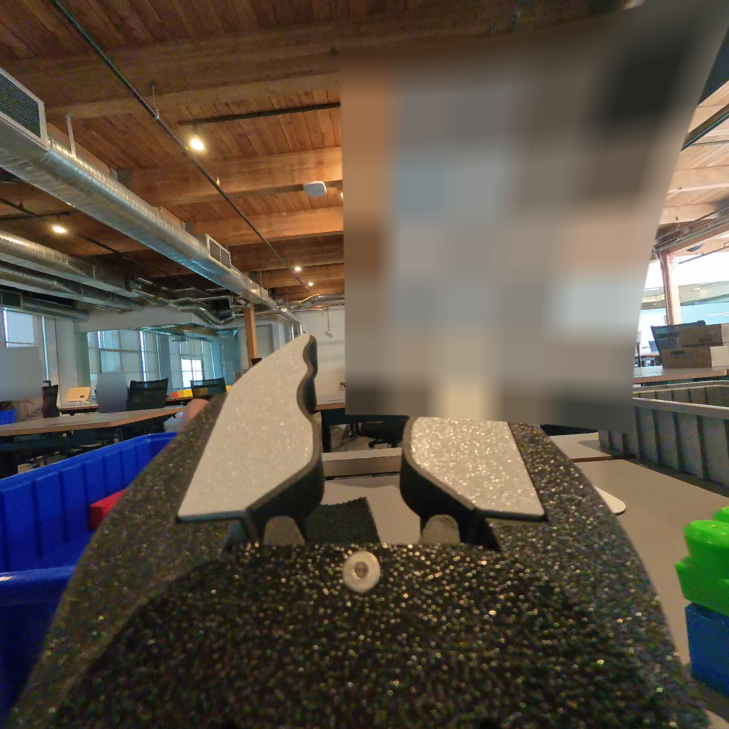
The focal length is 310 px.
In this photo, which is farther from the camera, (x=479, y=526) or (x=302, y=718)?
(x=479, y=526)

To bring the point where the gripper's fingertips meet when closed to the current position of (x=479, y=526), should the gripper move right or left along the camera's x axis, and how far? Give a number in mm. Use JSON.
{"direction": "right", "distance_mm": 24}

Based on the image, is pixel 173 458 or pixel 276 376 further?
pixel 276 376

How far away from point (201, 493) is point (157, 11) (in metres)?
3.411

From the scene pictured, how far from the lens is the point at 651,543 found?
0.287 m

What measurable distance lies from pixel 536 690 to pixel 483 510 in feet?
0.089

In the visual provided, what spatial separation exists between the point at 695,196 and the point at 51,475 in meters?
7.826

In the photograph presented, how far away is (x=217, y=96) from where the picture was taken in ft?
7.657

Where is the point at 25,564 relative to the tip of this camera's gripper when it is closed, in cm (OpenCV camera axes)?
(-36.9, 22.6, 18.1)

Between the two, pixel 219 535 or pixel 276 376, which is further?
pixel 276 376

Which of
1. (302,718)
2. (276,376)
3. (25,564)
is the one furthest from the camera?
(25,564)

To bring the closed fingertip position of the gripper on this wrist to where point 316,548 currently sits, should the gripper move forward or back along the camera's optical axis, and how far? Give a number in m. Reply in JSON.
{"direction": "back", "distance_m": 0.100}

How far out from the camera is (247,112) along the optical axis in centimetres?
284.8

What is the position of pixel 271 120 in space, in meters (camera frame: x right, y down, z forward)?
(-0.924, -2.414, 3.032)

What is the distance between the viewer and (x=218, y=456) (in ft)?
0.248

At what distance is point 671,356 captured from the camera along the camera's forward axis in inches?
85.01

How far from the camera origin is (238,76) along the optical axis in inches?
88.26

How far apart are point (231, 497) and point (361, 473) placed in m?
0.510

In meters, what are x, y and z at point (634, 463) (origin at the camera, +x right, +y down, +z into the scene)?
(0.425, 0.156, 0.481)

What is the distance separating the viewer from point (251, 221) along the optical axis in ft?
15.440

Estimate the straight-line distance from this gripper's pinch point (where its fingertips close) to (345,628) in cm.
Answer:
11.8

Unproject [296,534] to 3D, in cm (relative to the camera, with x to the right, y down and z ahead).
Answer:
(-1.2, 3.1, 5.5)

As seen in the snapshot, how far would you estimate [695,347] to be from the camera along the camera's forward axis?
2013 millimetres

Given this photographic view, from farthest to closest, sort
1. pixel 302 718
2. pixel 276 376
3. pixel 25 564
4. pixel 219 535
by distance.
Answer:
pixel 25 564, pixel 276 376, pixel 219 535, pixel 302 718

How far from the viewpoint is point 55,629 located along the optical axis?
47 mm

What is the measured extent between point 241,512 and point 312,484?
0.061ft

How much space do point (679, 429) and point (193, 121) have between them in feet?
12.940
